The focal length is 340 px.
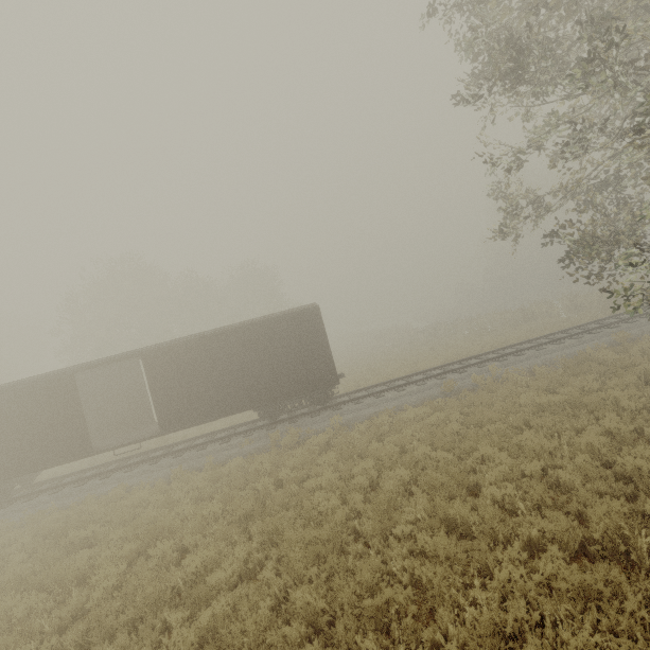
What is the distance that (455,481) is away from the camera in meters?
7.76

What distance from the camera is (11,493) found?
15.7 meters

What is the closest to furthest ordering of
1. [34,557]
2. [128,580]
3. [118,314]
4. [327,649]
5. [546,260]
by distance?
[327,649]
[128,580]
[34,557]
[118,314]
[546,260]

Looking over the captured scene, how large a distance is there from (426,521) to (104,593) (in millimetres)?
6636

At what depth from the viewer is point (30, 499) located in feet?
45.8

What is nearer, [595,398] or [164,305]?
[595,398]

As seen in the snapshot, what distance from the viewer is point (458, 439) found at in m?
10.3

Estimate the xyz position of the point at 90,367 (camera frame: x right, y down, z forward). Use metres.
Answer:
(-9.74, 1.76, 13.93)

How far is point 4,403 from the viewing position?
13.7 m

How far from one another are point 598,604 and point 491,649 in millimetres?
1524

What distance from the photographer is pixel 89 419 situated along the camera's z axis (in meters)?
17.1

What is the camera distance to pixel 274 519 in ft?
24.7

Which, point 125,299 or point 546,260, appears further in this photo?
point 546,260

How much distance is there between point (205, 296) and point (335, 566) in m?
33.9

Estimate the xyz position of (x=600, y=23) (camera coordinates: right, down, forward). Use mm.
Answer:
(5191, -5678, 6433)

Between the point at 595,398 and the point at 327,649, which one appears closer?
the point at 327,649

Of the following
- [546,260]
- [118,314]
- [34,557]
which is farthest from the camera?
[546,260]

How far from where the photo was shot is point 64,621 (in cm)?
653

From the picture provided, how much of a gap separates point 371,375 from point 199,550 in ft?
55.1

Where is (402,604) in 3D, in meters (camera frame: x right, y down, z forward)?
(1.20, 4.35, 5.35)

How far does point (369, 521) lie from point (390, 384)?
10.6 meters

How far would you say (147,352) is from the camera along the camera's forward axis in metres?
14.2
